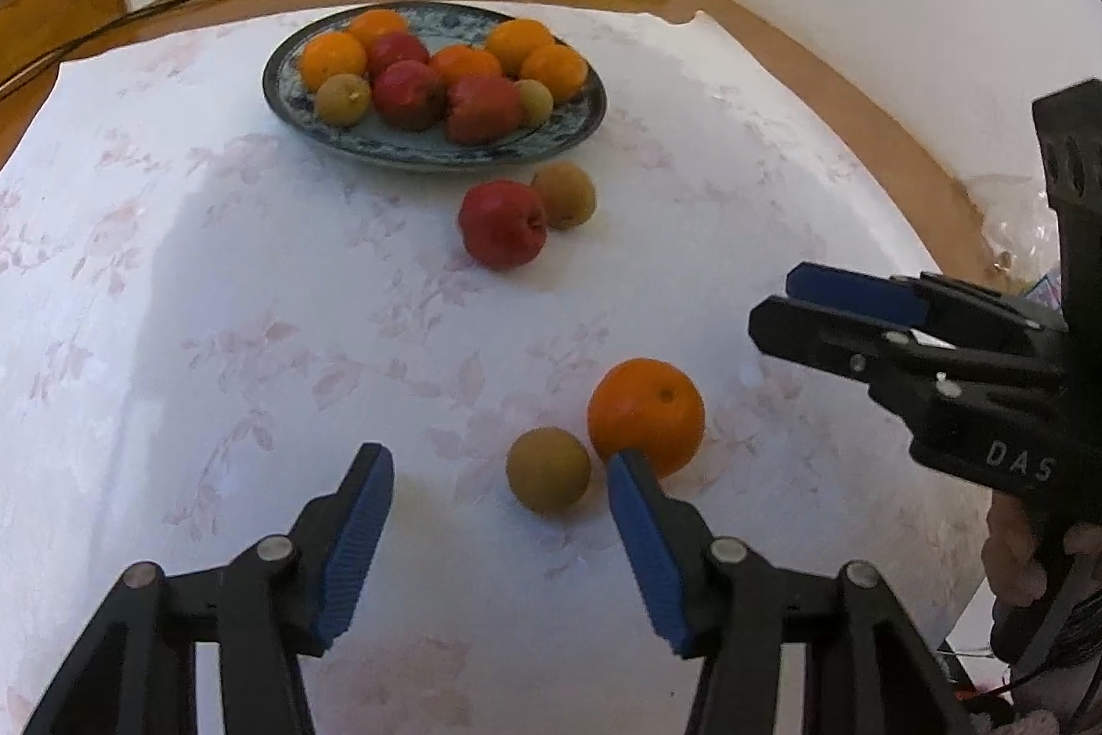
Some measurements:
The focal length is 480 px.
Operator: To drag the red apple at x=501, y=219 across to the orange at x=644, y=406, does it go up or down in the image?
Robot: Down.
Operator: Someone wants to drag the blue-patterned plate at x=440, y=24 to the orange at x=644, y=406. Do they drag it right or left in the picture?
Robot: Right.
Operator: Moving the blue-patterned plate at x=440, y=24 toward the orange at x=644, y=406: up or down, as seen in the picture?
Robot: Down.
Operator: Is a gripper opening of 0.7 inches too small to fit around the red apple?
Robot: Yes.
